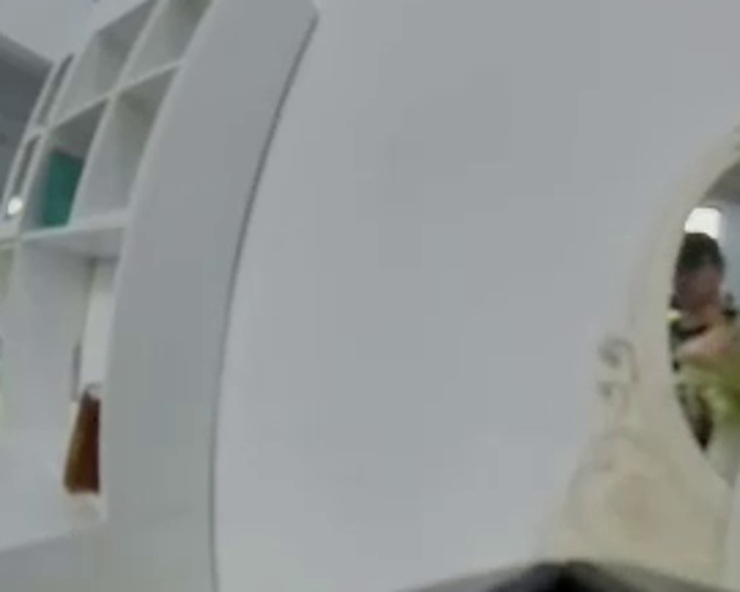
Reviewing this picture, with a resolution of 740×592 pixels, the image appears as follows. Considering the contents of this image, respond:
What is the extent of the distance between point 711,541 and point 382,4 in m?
1.227

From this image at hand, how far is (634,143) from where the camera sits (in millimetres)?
549

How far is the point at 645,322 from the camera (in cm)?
46.3

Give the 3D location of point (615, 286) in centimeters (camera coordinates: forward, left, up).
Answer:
(52.3, -34.3, 2.3)

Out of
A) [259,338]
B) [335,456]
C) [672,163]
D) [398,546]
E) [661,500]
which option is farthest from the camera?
[259,338]

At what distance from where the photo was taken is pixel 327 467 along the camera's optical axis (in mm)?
724

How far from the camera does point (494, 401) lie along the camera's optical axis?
58.8 centimetres

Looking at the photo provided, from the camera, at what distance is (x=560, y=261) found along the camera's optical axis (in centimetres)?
57.6

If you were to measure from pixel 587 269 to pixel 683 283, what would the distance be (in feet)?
0.481

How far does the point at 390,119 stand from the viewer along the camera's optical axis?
0.805m

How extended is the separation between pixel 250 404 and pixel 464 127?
2.121 ft

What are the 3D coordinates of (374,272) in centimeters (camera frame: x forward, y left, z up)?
(74.5, -0.6, 4.0)

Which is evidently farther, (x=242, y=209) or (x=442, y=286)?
(x=242, y=209)

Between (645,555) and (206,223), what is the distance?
0.939 metres

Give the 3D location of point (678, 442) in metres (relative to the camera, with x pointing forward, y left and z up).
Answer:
(0.406, -0.386, -0.190)

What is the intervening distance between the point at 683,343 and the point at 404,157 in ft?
1.882

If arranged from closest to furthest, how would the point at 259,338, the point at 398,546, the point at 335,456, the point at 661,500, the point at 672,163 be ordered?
1. the point at 661,500
2. the point at 672,163
3. the point at 398,546
4. the point at 335,456
5. the point at 259,338

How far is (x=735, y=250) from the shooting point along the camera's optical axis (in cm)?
44.3

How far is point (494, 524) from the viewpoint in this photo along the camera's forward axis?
55.0 centimetres

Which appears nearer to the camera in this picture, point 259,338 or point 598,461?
point 598,461

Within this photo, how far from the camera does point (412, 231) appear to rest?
0.722m

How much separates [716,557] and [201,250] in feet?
3.303

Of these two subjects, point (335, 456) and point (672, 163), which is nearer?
point (672, 163)
